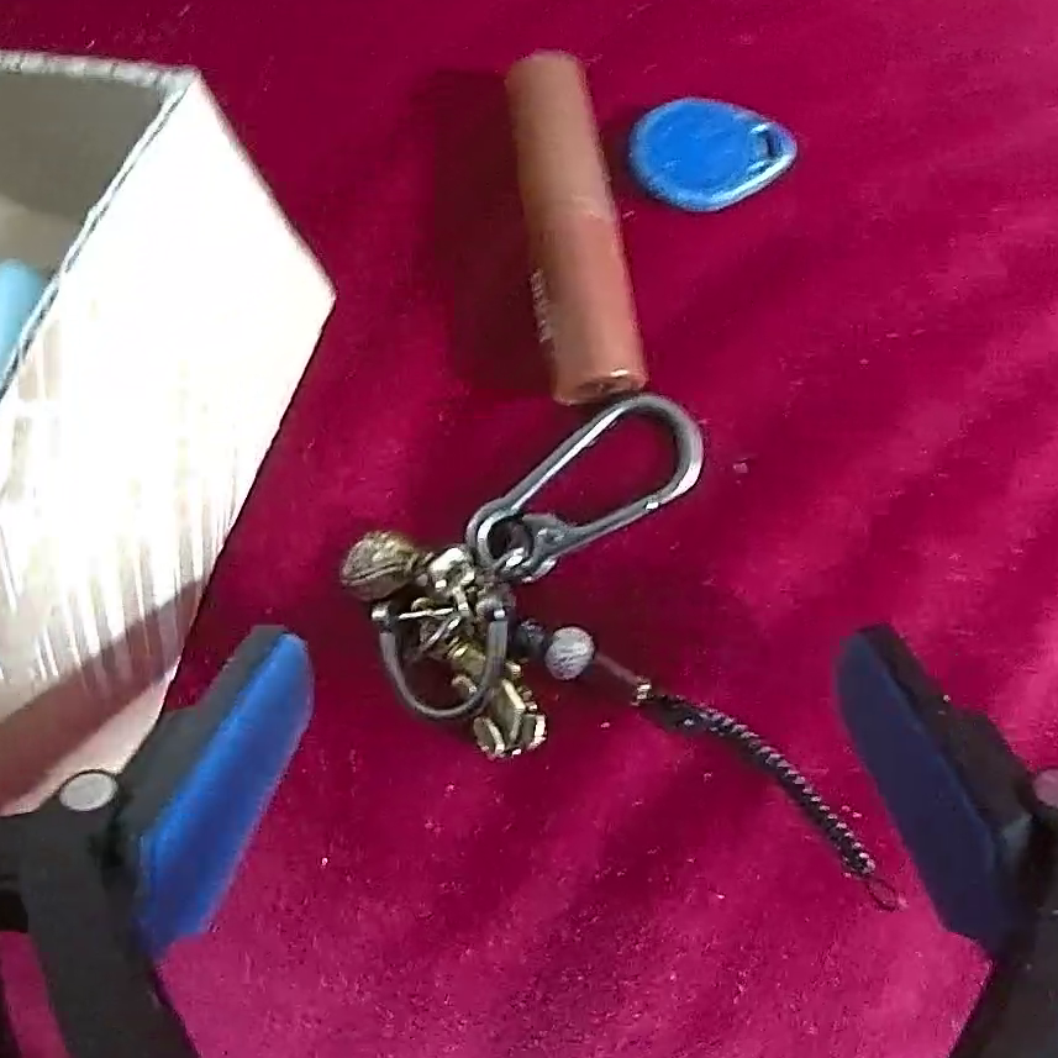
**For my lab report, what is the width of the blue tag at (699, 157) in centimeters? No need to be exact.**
Just about 3 cm.

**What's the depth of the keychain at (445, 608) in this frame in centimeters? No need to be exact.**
12 cm.

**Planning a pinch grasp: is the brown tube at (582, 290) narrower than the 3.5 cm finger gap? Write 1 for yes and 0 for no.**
1

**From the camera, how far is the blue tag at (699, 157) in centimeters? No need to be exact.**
15 cm from the camera.

